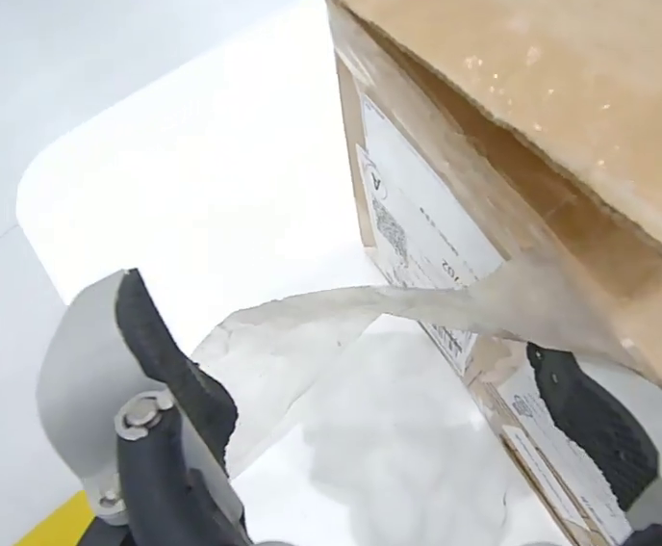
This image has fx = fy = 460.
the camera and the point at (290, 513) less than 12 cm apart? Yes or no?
no
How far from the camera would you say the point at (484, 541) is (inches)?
8.4 in from the camera.
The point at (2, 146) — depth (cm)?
Depth: 123.6 cm.
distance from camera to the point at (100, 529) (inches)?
Depth: 3.3 in.
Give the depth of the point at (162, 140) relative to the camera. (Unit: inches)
It's 13.0 in away.
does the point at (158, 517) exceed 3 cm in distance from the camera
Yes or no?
yes
